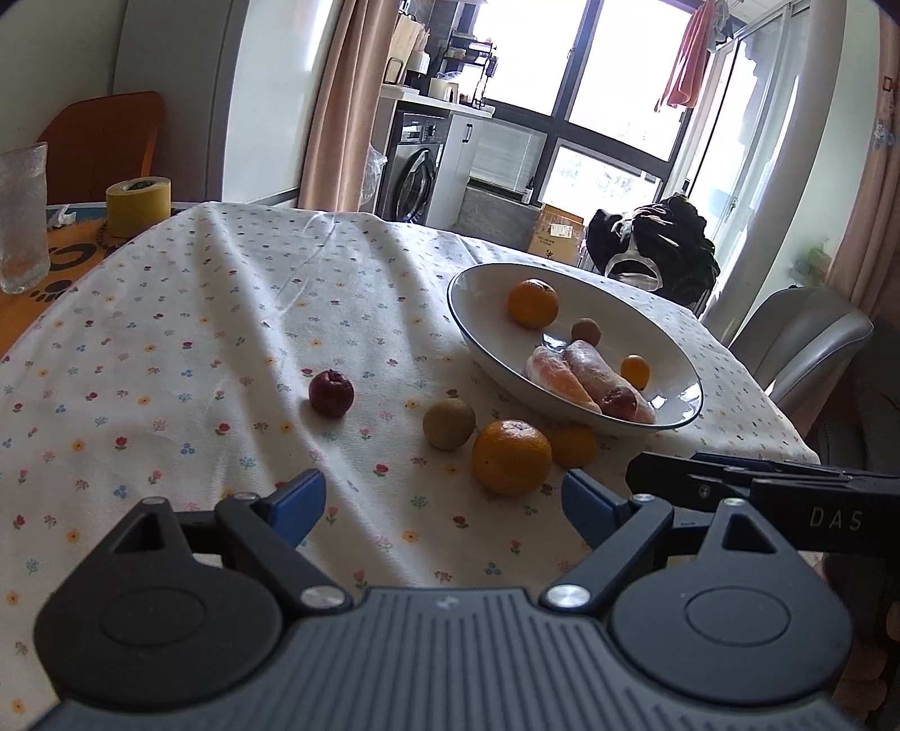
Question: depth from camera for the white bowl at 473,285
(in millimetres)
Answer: 316 millimetres

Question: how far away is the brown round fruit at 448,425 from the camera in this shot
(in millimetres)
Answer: 206 millimetres

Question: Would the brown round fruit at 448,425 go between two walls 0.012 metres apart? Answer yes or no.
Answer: no

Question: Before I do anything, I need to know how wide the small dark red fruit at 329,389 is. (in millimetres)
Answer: 24 millimetres

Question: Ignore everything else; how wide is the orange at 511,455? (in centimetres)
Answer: 3.7 centimetres

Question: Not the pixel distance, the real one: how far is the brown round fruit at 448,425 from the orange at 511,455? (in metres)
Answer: 0.037 metres

